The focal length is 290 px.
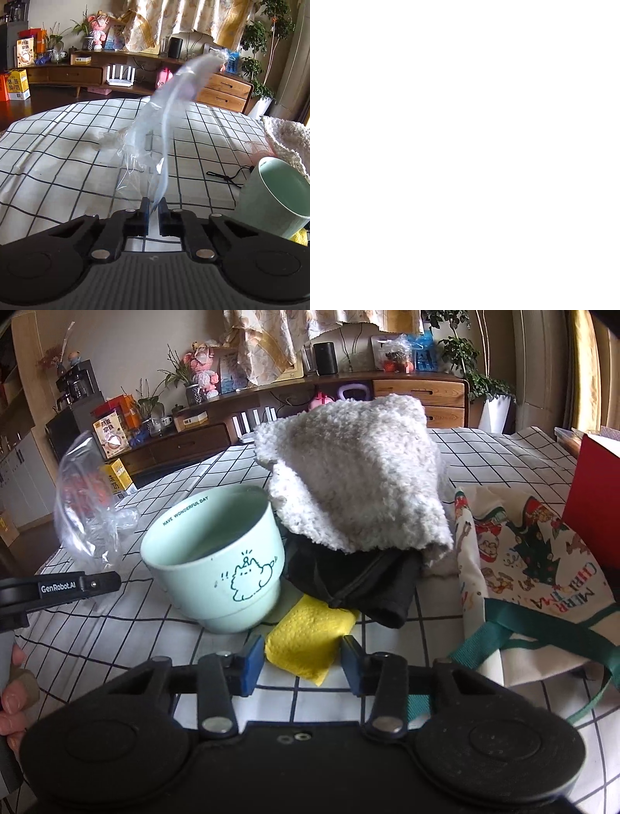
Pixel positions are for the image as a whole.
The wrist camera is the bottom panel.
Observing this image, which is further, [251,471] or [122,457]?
[122,457]

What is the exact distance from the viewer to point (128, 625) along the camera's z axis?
8.26 inches

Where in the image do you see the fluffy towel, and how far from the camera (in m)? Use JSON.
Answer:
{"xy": [356, 473], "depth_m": 0.169}

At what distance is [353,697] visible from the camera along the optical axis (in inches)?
5.65

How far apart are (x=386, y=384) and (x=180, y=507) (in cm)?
140.7

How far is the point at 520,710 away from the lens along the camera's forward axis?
47mm

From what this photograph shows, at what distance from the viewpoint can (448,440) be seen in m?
0.382

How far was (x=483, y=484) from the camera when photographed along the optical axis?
0.899 ft

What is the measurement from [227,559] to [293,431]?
12.9cm

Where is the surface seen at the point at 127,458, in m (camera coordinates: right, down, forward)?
(-1.213, -0.795, 1.602)

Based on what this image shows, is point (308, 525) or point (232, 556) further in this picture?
point (308, 525)

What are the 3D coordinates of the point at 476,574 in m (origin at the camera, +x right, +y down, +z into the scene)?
(0.104, 0.000, 0.153)

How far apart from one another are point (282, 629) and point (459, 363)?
1.699m

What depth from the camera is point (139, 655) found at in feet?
0.608

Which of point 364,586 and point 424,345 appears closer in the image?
point 364,586

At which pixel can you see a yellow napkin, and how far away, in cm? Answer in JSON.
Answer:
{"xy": [306, 639], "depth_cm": 15.8}

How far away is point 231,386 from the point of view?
1478 mm

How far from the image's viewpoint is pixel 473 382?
3.398 feet

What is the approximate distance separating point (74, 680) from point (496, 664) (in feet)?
0.984
